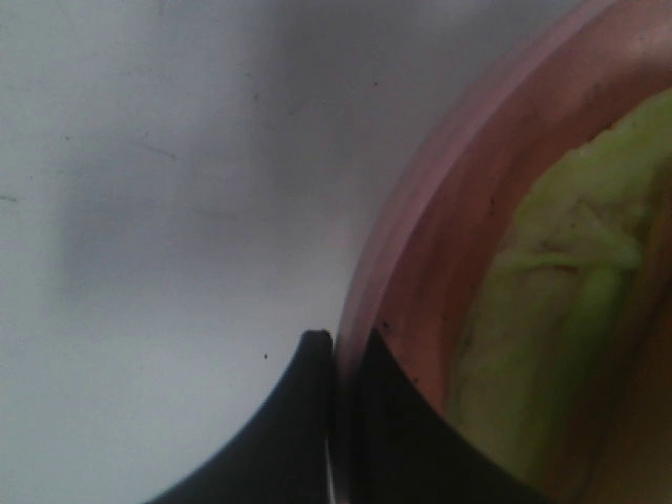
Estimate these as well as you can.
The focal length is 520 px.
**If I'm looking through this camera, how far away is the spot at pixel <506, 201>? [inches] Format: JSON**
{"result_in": 4.9}

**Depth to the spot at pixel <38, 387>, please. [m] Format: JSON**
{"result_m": 0.169}

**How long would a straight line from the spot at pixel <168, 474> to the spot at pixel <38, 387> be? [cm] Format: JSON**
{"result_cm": 5.9}

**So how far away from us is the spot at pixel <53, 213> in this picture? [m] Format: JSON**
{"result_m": 0.153}

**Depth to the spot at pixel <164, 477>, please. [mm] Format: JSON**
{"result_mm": 197}

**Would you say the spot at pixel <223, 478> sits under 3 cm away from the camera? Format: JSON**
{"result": false}

